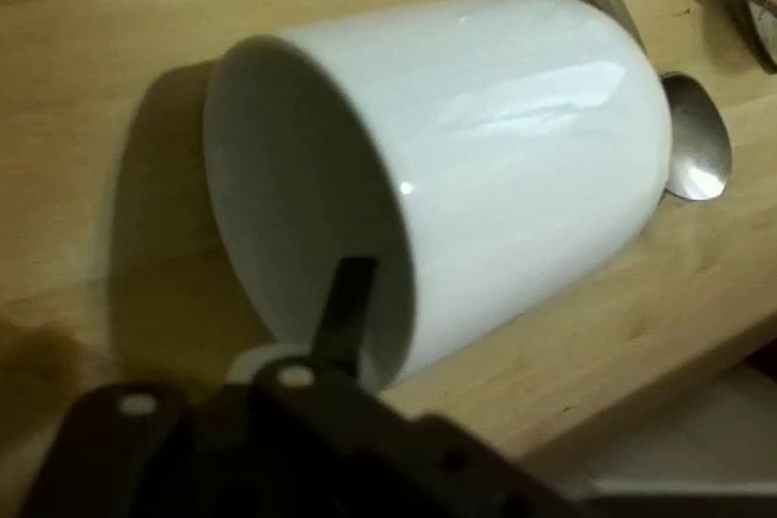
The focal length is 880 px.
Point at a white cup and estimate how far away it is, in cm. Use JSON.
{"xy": [434, 135], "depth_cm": 17.0}
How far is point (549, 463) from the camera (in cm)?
42.1
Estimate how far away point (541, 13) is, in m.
0.208
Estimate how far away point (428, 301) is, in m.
0.169
